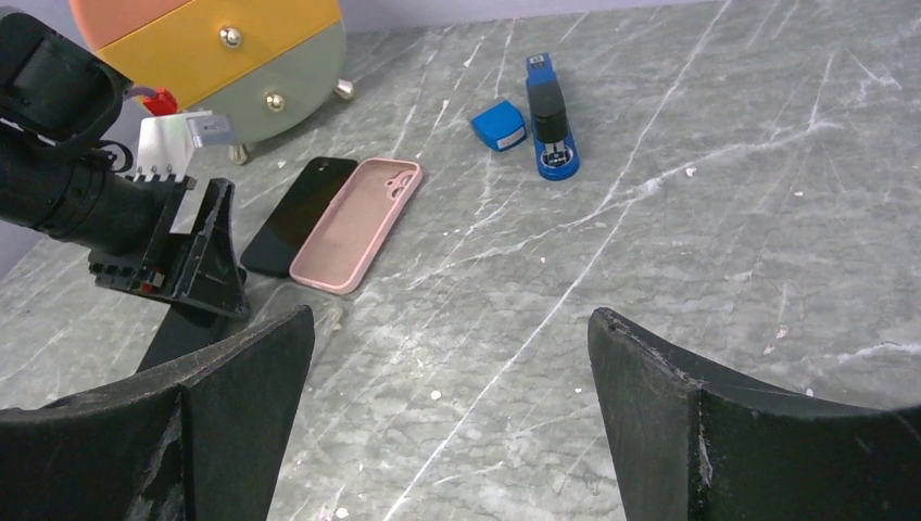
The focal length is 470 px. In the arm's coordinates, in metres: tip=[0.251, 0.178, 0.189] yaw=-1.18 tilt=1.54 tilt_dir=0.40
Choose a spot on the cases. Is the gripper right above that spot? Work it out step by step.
Cases: pixel (350, 233)
Going straight down, the gripper lands at: (549, 464)
Offset right in the picture ~ -0.165 m
Offset up in the picture ~ 0.215 m
Picture right, in the arm's axes = (cos(yaw), sin(yaw)) = (cos(-1.18), sin(-1.18)) = (0.381, -0.925)
Picture up, in the arm's axes = (-sin(yaw), cos(yaw)) = (0.925, 0.381)
Move = offset right * picture right + offset up * picture up = -0.165 * (0.381, -0.925) + 0.215 * (0.925, 0.381) = (0.136, 0.235) m
Target = tip + move = (0.251, 0.178) + (0.136, 0.235) = (0.387, 0.413) m
Length of the move = sqrt(0.136**2 + 0.235**2) = 0.272 m
Lined up (within 0.02 m)? 0.272 >= 0.02, so no
